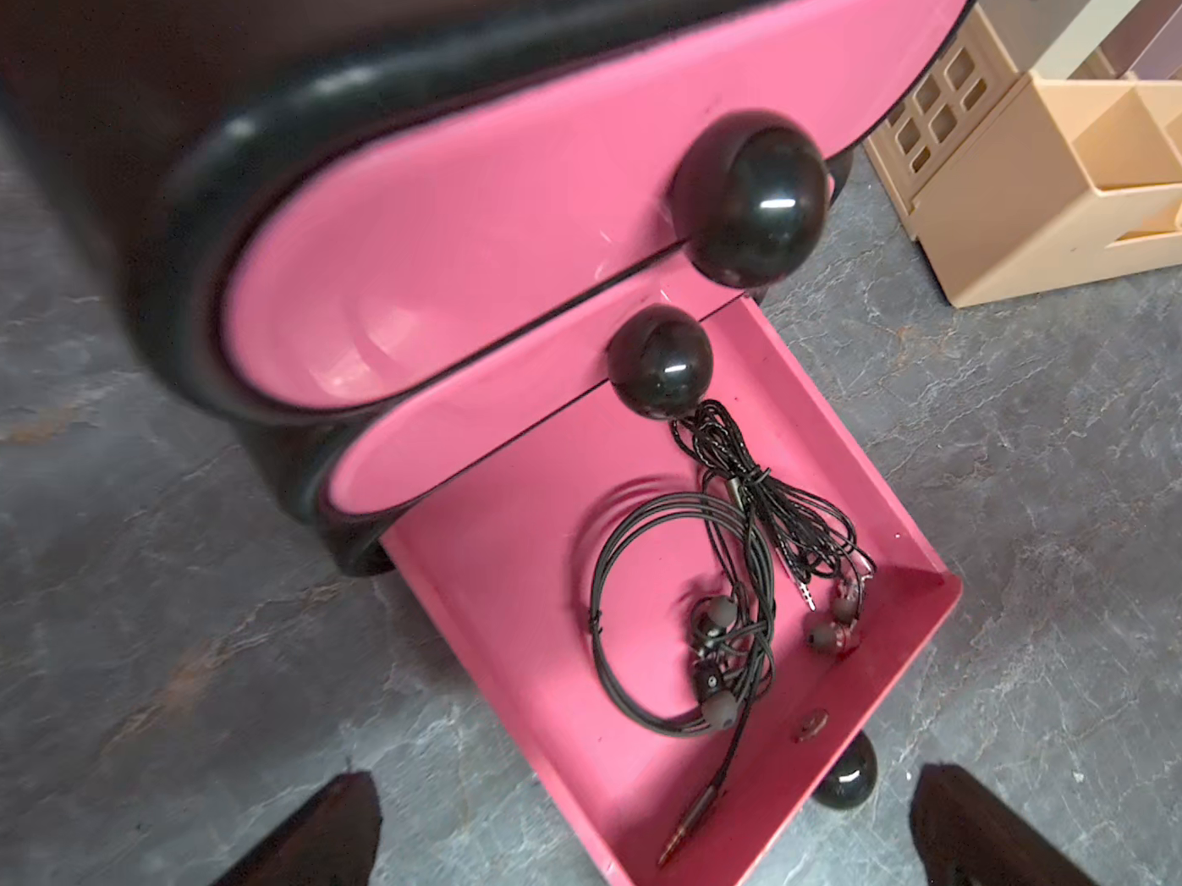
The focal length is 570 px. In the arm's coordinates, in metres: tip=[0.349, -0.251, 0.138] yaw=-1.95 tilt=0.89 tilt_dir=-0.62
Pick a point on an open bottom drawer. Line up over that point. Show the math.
Open bottom drawer: pixel (510, 603)
Going straight down, the gripper lands at: (555, 757)
Offset right in the image ≈ -0.019 m
Offset up in the image ≈ 0.048 m
Image right, in the arm's axes = (cos(yaw), sin(yaw)) = (cos(-1.95), sin(-1.95)) = (-0.370, -0.929)
Image up, in the arm's axes = (-sin(yaw), cos(yaw)) = (0.929, -0.370)
Move = offset right · image right + offset up · image up = -0.019 · (-0.370, -0.929) + 0.048 · (0.929, -0.370) = (0.052, 0.000) m
New position = tip + move = (0.349, -0.251) + (0.052, 0.000) = (0.401, -0.251) m
Distance to move = √(0.052² + 0.000²) = 0.052 m
Lined up before moving (within 0.02 m)? 0.052 ≥ 0.02, so no
